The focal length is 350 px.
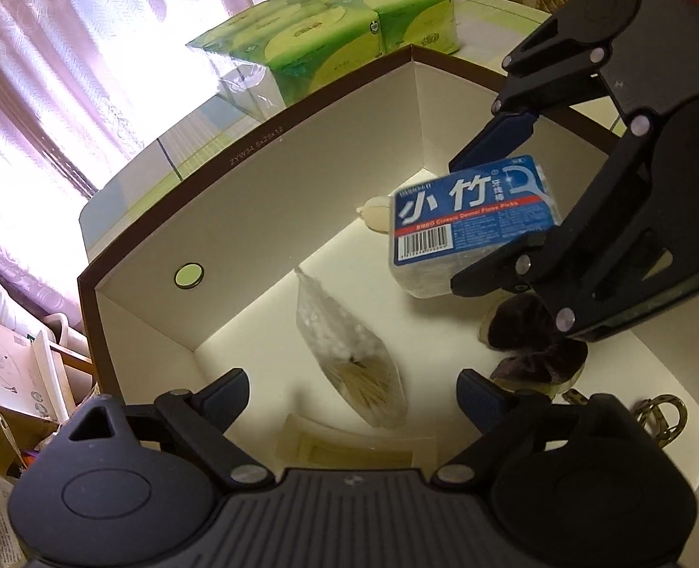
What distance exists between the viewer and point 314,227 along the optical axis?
0.819 ft

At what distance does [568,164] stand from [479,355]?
126mm

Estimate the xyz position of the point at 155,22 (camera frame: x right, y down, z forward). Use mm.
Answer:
(-664, -893, 816)

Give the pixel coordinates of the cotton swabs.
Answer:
(351, 364)

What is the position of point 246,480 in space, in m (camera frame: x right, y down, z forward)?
(-0.020, 0.038, 0.059)

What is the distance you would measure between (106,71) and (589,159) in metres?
1.33

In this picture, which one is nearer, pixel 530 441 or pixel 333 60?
pixel 530 441

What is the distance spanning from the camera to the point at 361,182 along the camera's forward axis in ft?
0.82

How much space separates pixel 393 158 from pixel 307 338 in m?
0.14

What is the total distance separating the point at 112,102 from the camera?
35.47 inches

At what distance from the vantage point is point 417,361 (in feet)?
0.70

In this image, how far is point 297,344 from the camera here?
0.774 feet

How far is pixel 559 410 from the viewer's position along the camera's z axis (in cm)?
7.9

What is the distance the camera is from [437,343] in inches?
8.51

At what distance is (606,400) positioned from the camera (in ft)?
0.25

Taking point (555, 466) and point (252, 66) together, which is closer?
point (555, 466)

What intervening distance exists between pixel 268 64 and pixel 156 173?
0.720 feet

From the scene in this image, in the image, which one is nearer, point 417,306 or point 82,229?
point 417,306
